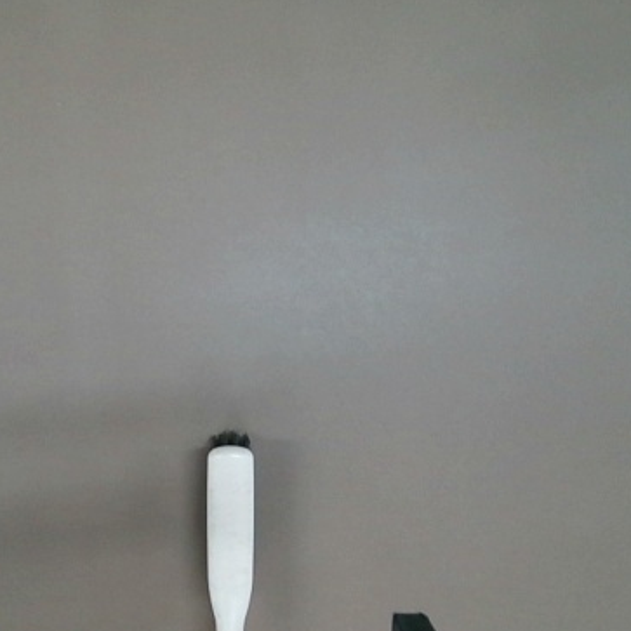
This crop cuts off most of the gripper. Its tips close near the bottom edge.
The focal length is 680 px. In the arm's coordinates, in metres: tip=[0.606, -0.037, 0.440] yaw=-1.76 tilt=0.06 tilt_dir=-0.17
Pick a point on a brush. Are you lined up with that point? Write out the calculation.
Brush: pixel (228, 458)
Where the gripper would land: (223, 419)
Gap right in the image ≈ 0.005 m
Gap up in the image ≈ -0.027 m
Image right, in the arm's axes = (cos(yaw), sin(yaw)) = (cos(-1.76), sin(-1.76)) = (-0.188, -0.982)
Image up, in the arm's axes = (-sin(yaw), cos(yaw)) = (0.982, -0.188)
Move = gap right × image right + gap up × image up = 0.005 × (-0.188, -0.982) + (-0.027) × (0.982, -0.188) = (-0.027, 0.000) m
Target = tip + move = (0.606, -0.037) + (-0.027, 0.000) = (0.579, -0.037) m
Distance to move = √((-0.027)² + 0.000²) = 0.027 m
Lined up (within 0.02 m)? 0.027 ≥ 0.02, so no
